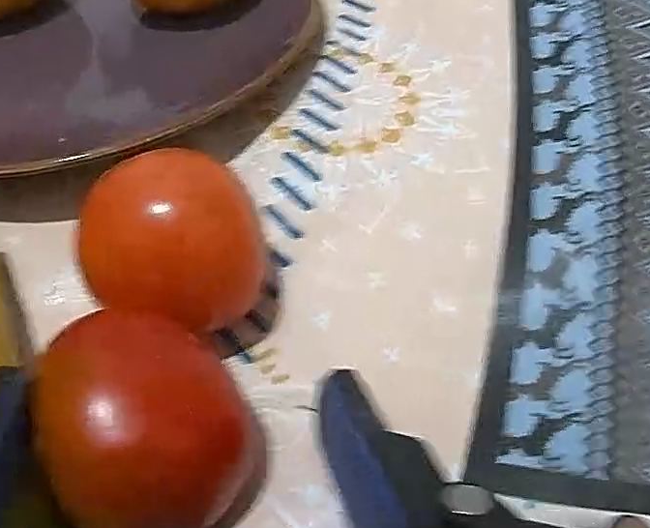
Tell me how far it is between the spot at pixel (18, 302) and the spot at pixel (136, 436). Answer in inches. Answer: That's roughly 3in.
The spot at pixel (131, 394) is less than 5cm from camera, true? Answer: No
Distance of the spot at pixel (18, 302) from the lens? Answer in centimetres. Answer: About 15cm from the camera.
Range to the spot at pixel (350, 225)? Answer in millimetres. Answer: It's roughly 167mm from the lens.
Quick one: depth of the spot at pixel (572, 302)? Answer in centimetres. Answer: 15cm from the camera.
